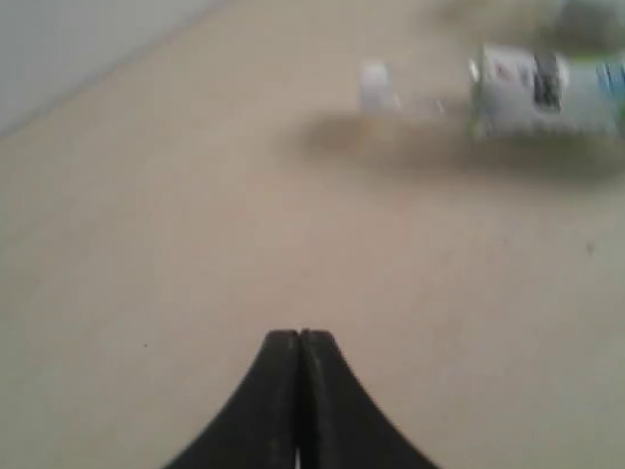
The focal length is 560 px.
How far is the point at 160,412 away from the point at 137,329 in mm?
64

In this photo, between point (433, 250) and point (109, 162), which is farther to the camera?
point (109, 162)

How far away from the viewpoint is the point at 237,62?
20.02 inches

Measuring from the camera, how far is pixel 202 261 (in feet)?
1.452

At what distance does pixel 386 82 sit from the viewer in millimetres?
442

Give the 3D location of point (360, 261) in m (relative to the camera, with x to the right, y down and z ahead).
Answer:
(0.036, 0.020, 0.423)

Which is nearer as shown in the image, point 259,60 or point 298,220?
point 298,220

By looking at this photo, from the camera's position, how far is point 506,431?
0.371 meters

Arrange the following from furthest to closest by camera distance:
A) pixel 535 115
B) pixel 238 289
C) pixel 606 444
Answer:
pixel 238 289, pixel 535 115, pixel 606 444

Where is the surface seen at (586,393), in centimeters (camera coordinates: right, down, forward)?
(17.4, 10.1, 37.0)

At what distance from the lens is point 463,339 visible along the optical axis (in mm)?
392

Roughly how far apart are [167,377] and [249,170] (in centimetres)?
17.4

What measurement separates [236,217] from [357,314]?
12.5cm

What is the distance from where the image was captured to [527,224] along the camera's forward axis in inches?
16.23

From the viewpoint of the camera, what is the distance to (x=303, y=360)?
101mm

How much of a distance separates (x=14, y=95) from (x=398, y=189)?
346 millimetres

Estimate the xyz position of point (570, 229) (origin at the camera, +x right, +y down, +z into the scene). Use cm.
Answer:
(18.2, -0.4, 40.6)

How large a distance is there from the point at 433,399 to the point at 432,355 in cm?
2.8

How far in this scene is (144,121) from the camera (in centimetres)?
50.0

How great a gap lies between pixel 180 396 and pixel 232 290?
8.4cm

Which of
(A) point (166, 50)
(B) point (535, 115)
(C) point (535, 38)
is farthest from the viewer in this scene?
(A) point (166, 50)

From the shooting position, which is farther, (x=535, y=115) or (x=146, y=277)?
(x=146, y=277)

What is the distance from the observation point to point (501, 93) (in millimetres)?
388
